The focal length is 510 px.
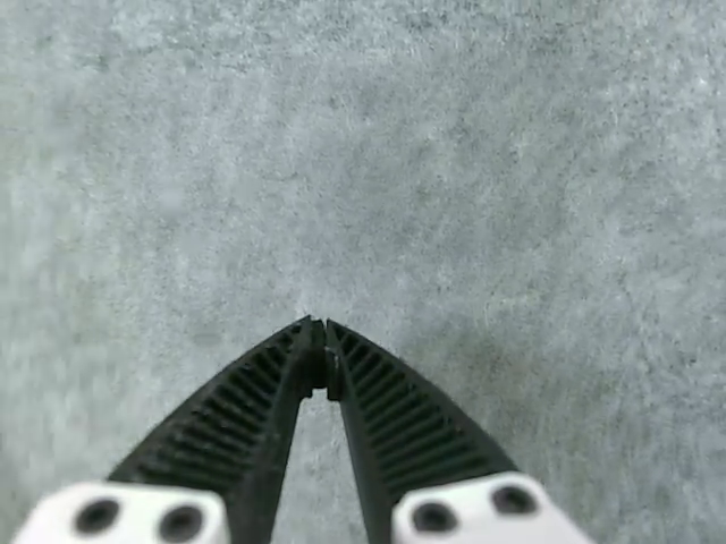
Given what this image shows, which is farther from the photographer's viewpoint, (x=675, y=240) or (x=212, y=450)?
(x=675, y=240)

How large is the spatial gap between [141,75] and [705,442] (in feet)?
0.695

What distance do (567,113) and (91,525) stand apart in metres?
0.161

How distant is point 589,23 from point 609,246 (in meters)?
0.070

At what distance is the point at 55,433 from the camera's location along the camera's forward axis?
0.508ft

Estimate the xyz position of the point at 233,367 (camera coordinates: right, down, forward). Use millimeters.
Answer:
(-26, 22, 108)

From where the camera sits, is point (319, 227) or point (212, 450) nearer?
point (212, 450)

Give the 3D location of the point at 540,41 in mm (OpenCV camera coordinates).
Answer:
(57, -70, 161)

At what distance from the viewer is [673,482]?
168mm

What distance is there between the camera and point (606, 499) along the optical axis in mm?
168

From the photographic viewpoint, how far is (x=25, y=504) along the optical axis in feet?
0.507

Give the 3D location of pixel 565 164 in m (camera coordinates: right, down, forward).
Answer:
(0.065, -0.032, 0.163)

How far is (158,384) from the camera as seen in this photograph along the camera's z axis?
156 mm

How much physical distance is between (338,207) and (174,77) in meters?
0.063

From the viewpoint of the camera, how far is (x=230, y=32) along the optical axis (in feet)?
0.512

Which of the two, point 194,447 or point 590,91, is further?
point 590,91

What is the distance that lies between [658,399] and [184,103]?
0.175 meters

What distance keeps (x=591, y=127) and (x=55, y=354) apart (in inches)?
7.02

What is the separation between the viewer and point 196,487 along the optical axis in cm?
7.9

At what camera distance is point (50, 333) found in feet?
0.506

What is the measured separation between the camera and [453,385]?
0.536 ft
